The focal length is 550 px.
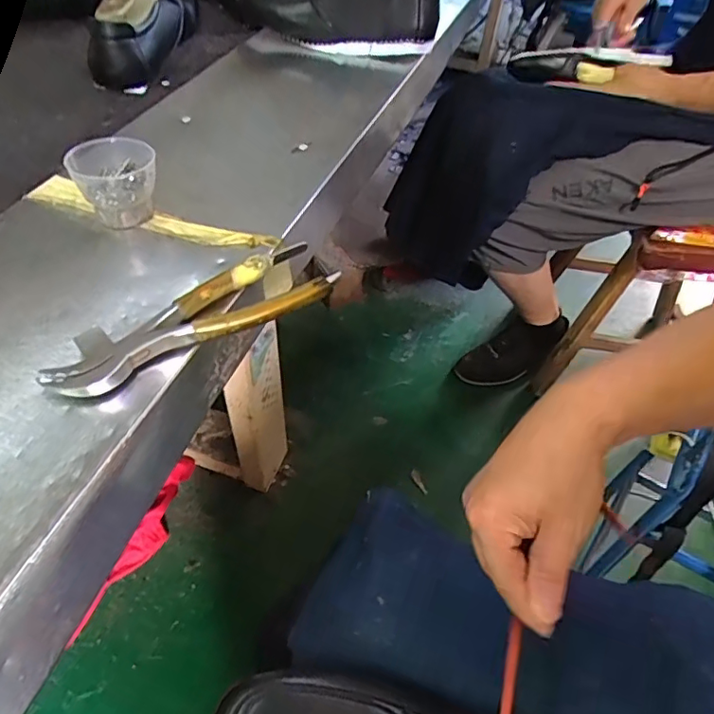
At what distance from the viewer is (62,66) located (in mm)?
723

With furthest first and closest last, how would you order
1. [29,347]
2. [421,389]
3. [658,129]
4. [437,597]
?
[421,389] > [658,129] > [437,597] > [29,347]

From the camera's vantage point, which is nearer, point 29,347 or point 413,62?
point 29,347

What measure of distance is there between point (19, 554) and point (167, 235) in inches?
10.11

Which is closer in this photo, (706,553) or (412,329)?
(706,553)

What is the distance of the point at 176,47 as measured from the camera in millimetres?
768

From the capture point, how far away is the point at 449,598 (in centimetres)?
39.5

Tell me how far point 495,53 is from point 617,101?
6.418ft

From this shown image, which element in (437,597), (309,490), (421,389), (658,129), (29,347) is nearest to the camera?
(29,347)

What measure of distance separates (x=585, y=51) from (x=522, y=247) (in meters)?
0.307

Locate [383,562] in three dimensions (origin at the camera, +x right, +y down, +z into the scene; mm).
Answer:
(19, 152, 409)

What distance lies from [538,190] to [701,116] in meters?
0.237

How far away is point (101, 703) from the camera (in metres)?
0.822

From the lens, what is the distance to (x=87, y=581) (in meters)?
0.294

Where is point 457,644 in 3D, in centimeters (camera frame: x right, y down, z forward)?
(6.8, 19.5, 37.6)

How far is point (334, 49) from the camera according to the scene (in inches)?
28.03

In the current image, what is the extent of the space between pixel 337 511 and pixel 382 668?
2.226 feet

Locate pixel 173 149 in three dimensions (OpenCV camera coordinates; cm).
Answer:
(-19.3, -21.9, 58.3)

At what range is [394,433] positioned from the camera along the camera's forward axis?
3.762ft

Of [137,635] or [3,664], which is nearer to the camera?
[3,664]

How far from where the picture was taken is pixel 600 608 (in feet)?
1.285

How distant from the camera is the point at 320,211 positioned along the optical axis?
1.346 metres

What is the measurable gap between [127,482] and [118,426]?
0.033 meters
